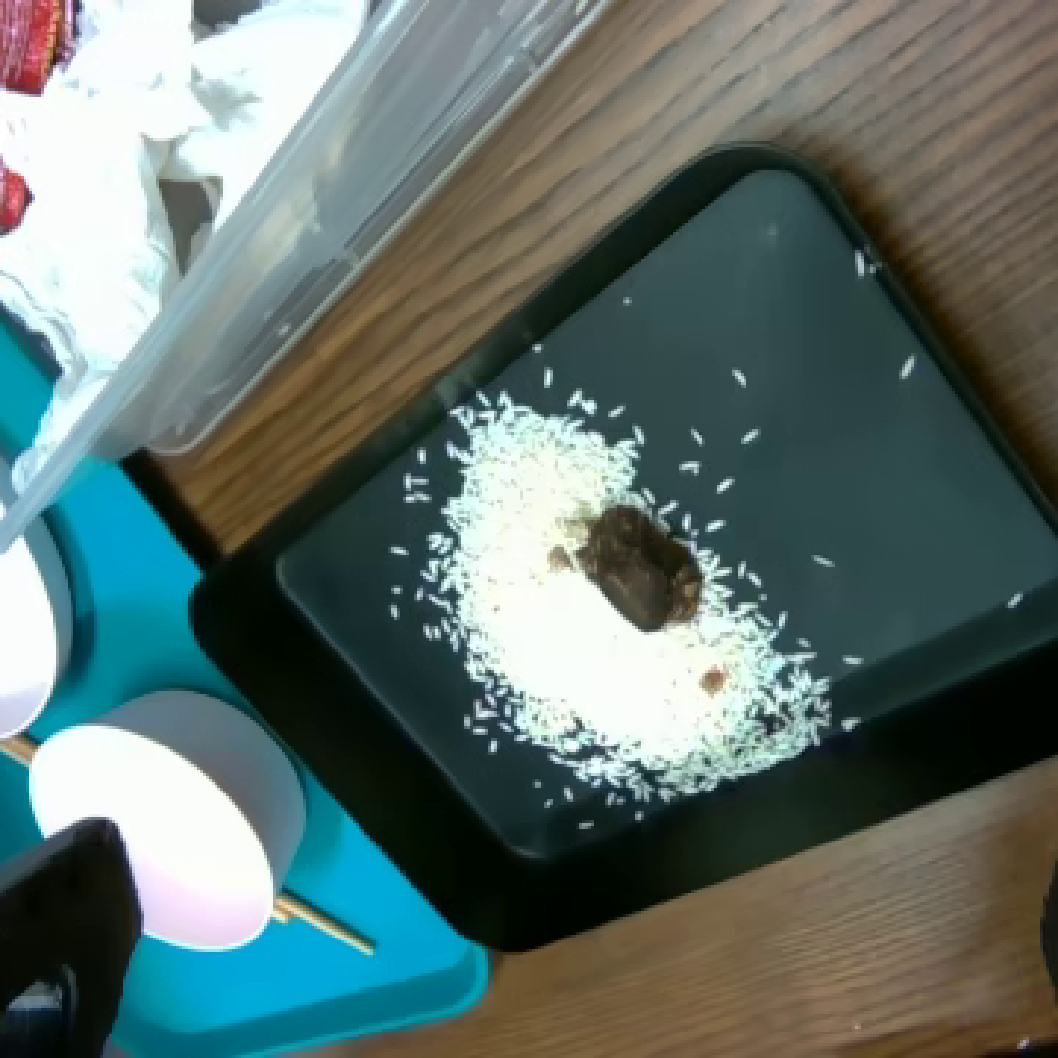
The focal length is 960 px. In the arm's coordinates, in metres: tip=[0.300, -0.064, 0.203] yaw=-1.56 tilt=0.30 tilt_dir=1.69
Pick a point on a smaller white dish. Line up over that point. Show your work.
Smaller white dish: pixel (171, 768)
Going straight down, the gripper lands at: (802, 340)
Offset right in the picture ≈ -0.219 m
Offset up in the picture ≈ -0.176 m
Picture right, in the arm's axes = (cos(yaw), sin(yaw)) = (cos(-1.56), sin(-1.56)) = (0.011, -1.000)
Picture up, in the arm's axes = (-sin(yaw), cos(yaw)) = (1.000, 0.011)
Move = offset right · picture right + offset up · picture up = -0.219 · (0.011, -1.000) + (-0.176) · (1.000, 0.011) = (-0.178, 0.217) m
Target = tip + move = (0.300, -0.064) + (-0.178, 0.217) = (0.122, 0.153) m
Length of the move = √((-0.178)² + 0.217²) = 0.281 m
Already lined up (within 0.02 m)? 0.281 ≥ 0.02, so no
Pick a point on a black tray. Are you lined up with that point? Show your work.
Black tray: pixel (727, 283)
Going straight down, the gripper lands at: (802, 340)
Offset right in the picture ≈ -0.022 m
Offset up in the picture ≈ 0.015 m
Picture right, in the arm's axes = (cos(yaw), sin(yaw)) = (cos(-1.56), sin(-1.56)) = (0.011, -1.000)
Picture up, in the arm's axes = (-sin(yaw), cos(yaw)) = (1.000, 0.011)
Move = offset right · picture right + offset up · picture up = -0.022 · (0.011, -1.000) + 0.015 · (1.000, 0.011) = (0.015, 0.022) m
Target = tip + move = (0.300, -0.064) + (0.015, 0.022) = (0.315, -0.042) m
Length of the move = √(0.015² + 0.022²) = 0.027 m
Lined up (within 0.02 m)? 0.027 ≥ 0.02, so no
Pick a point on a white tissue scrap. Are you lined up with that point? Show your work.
White tissue scrap: pixel (271, 60)
Going straight down, the gripper lands at: (802, 340)
Offset right in the picture ≈ -0.148 m
Offset up in the picture ≈ 0.073 m
Picture right, in the arm's axes = (cos(yaw), sin(yaw)) = (cos(-1.56), sin(-1.56)) = (0.011, -1.000)
Picture up, in the arm's axes = (-sin(yaw), cos(yaw)) = (1.000, 0.011)
Move = offset right · picture right + offset up · picture up = -0.148 · (0.011, -1.000) + 0.073 · (1.000, 0.011) = (0.071, 0.149) m
Target = tip + move = (0.300, -0.064) + (0.071, 0.149) = (0.371, 0.085) m
Length of the move = √(0.071² + 0.149²) = 0.165 m
Lined up (within 0.02 m)? 0.165 ≥ 0.02, so no
